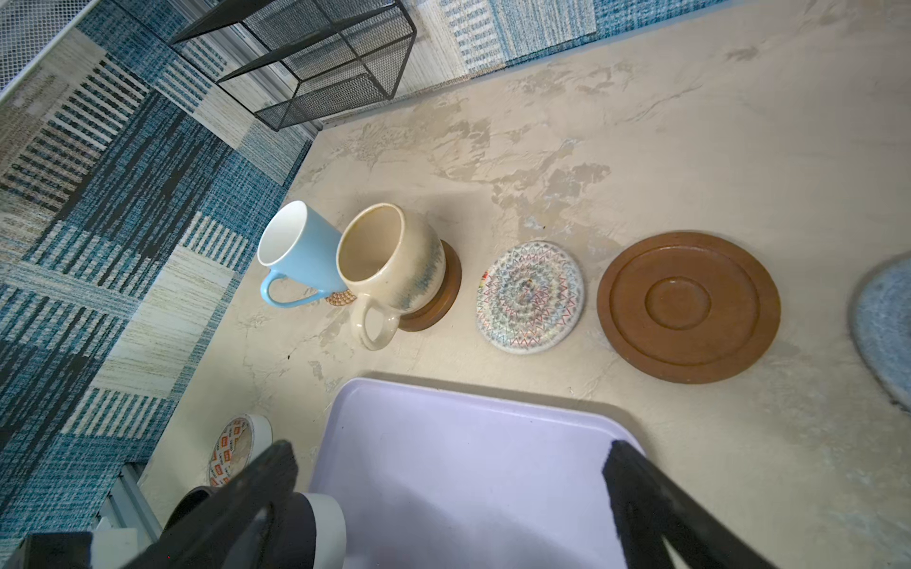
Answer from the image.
(1) Suppose the speckled white mug is slid to the left in the camera's view while the gripper stays still. Relative to the gripper, is the speckled white mug moving away from it or toward it?
Solution: away from it
(2) If you stood in front of the camera facing into its lens, which hand would be on the side of the brown wooden coaster @ [688, 295]: left or right?
Solution: left
